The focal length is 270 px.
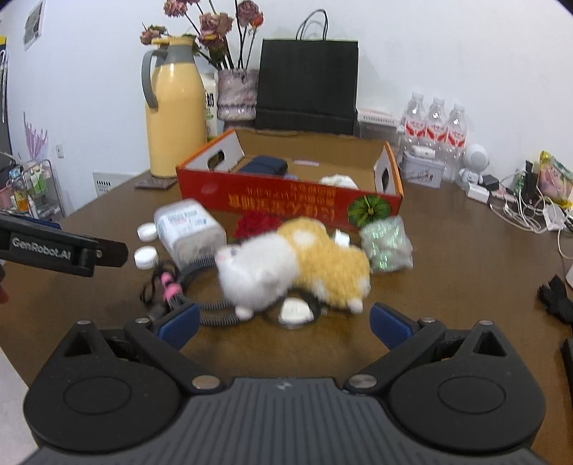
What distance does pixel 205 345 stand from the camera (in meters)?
0.203

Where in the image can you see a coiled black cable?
(201, 304)

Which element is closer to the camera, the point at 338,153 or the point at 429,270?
the point at 429,270

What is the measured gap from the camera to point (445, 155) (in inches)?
23.94

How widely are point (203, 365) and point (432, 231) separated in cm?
38.0

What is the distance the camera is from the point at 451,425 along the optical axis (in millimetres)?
35

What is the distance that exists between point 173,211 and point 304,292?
0.185 meters

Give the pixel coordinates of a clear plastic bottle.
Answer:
(188, 229)

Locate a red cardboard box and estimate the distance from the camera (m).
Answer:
(287, 200), 0.361 m

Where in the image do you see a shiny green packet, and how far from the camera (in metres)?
(385,241), 0.263 metres

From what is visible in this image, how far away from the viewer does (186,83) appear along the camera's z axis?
45.2 centimetres

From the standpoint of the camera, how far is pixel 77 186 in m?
1.197

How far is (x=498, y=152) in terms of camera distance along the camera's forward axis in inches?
22.57

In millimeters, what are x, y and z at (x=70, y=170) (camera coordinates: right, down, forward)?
(-1266, -409, 1155)

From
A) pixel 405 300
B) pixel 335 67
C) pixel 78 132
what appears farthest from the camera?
pixel 78 132

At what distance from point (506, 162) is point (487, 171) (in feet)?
0.258

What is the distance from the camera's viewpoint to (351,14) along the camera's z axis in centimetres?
51.8

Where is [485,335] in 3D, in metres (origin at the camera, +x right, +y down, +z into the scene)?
(0.071, 0.034, 0.071)

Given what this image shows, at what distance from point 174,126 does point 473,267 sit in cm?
58.9

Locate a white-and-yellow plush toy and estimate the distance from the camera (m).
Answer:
[290,265], 0.221 m

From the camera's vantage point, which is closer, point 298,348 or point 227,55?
point 298,348

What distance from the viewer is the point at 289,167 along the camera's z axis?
0.530m
